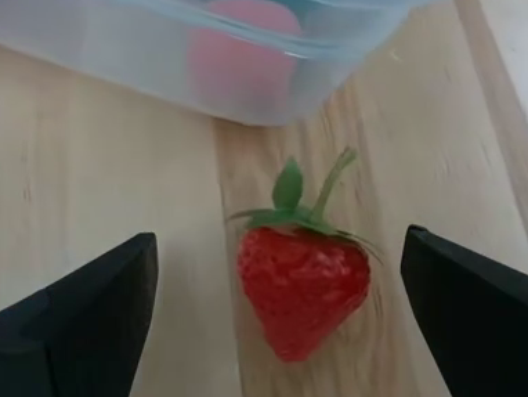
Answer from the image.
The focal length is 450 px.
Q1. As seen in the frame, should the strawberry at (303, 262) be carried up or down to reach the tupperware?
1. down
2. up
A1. 2

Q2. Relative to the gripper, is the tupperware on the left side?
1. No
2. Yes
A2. 2

